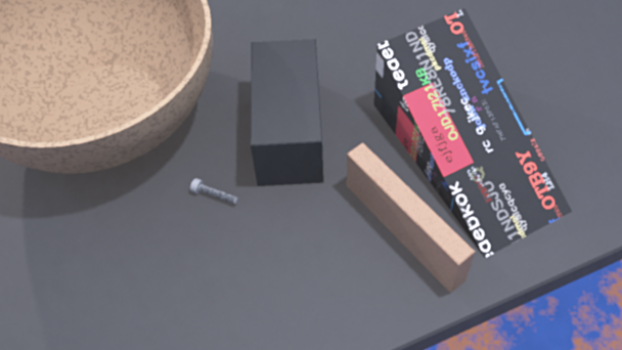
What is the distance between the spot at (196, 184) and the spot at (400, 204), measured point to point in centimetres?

17.0

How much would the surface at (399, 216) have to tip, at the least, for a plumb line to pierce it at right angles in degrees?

90

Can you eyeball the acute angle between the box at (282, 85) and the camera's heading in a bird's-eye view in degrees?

0

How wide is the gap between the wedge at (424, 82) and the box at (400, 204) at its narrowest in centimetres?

2.4

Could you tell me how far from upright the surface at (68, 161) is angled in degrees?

9

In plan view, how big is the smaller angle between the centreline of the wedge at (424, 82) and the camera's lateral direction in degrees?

63

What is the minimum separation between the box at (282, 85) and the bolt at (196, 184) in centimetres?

2.0

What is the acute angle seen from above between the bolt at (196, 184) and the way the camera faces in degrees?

63

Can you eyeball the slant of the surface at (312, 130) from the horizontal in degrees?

0

